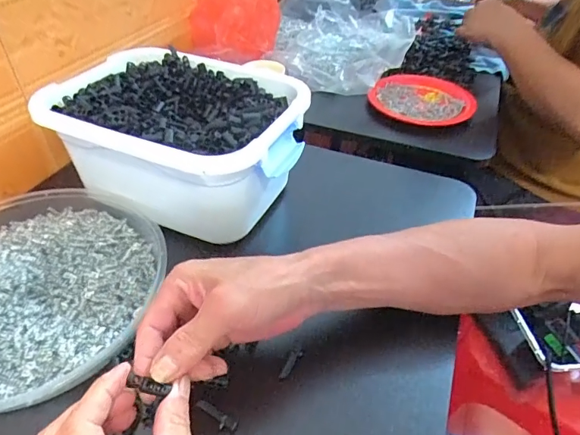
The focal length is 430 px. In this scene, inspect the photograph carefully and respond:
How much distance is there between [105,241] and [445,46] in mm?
764

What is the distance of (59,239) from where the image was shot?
0.392m

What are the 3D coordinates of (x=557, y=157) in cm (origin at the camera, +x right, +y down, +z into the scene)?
(47.6, -10.7, 75.5)

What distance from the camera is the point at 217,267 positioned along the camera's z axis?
299mm

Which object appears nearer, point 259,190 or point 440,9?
point 259,190

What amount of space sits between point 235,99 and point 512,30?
22.87 inches

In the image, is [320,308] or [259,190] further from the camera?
[259,190]

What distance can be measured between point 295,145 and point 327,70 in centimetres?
32.1

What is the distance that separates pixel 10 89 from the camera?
46.4 centimetres

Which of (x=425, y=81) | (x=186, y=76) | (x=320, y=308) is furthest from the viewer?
(x=425, y=81)

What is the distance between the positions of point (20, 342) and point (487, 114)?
28.34 inches

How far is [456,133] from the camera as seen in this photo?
64.8cm

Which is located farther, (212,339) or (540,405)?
(540,405)

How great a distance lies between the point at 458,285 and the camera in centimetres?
35.6

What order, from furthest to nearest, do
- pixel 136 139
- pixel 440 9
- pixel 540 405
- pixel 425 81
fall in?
1. pixel 440 9
2. pixel 425 81
3. pixel 540 405
4. pixel 136 139

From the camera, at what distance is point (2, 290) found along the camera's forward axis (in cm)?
35.5

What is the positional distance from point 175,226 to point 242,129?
13.0 cm

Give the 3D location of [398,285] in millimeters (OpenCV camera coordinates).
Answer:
(88, 55, 345)

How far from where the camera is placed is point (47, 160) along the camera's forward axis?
1.756ft

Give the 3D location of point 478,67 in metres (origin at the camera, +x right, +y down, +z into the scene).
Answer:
(0.360, -0.288, 0.815)

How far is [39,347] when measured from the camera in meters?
0.335

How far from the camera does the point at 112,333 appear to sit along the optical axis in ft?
1.146

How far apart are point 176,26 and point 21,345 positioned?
21.53 inches
